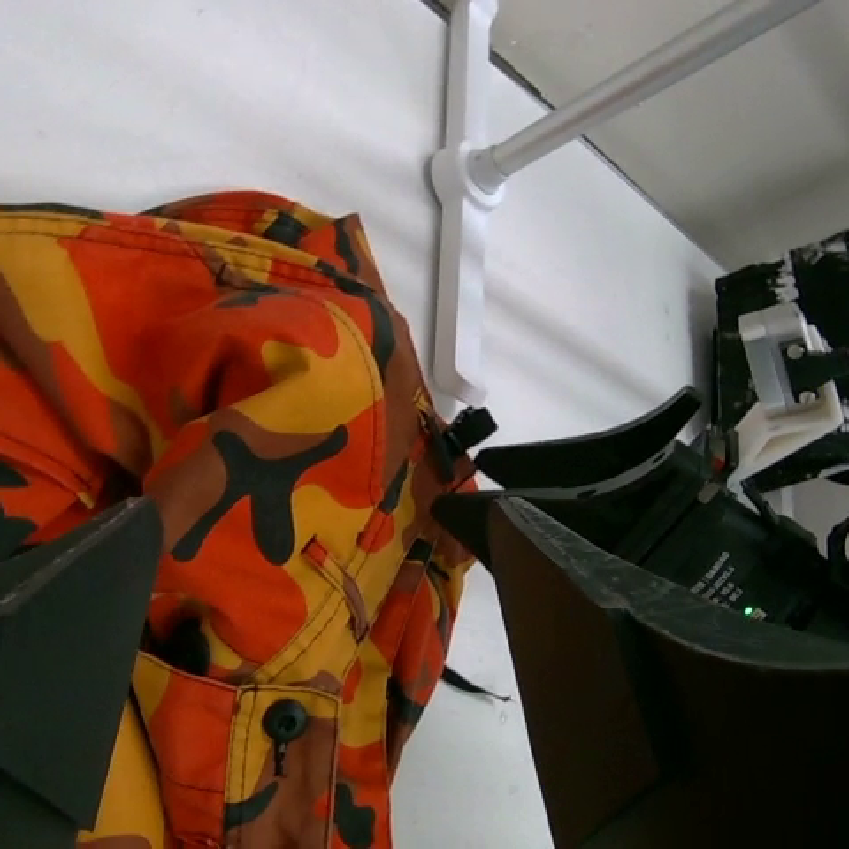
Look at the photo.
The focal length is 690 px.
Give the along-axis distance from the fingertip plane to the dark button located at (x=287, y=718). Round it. 1 centimeter
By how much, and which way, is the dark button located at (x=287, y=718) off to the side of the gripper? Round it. left: 2 centimeters
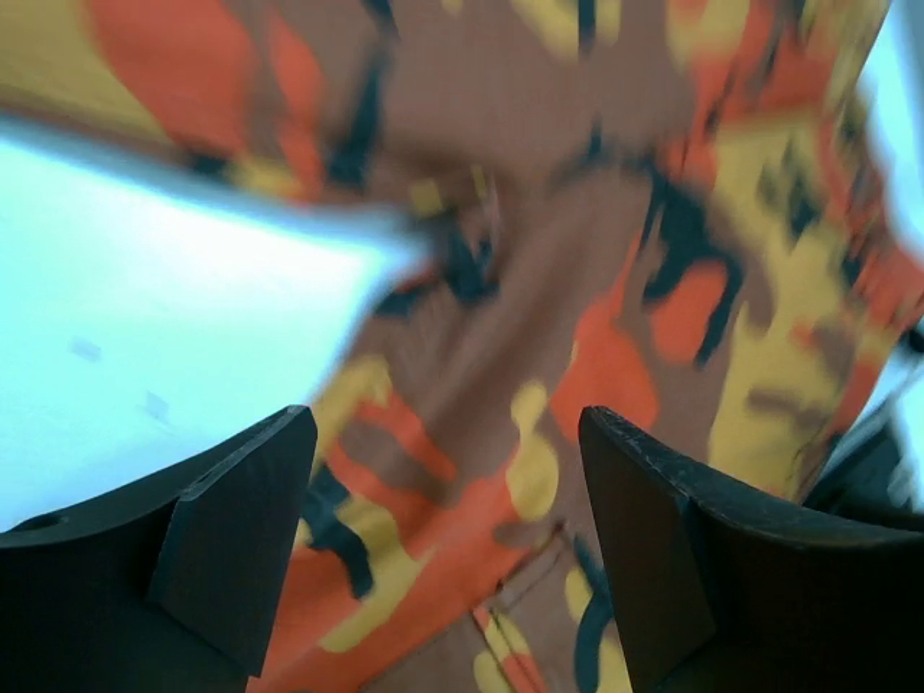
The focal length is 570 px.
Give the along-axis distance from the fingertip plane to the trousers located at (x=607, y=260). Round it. 13 centimeters
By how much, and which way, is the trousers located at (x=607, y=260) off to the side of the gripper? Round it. right: 8 centimeters
